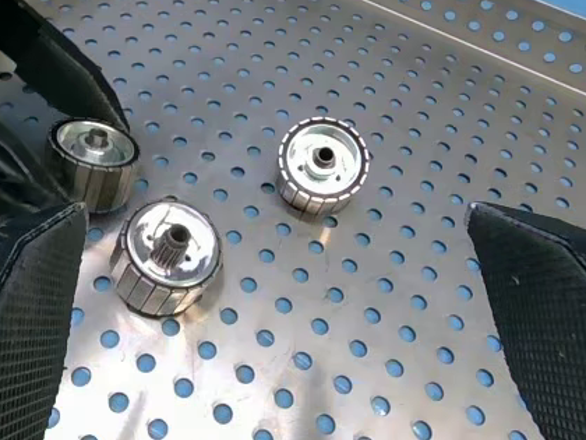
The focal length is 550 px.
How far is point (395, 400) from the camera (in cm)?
18.7
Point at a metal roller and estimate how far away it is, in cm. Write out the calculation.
Position in the image: (89, 154)
Endpoints: (46, 157), (134, 174)
Size in pixels = √((134 - 46)² + (174 - 157)²) = 90 px
Real size ≈ 3.2 cm
Depth = focal length · real size / size in pixels = 550 · 3.2 / 90 = 19.6 cm
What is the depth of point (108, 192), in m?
0.205
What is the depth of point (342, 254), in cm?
22.2
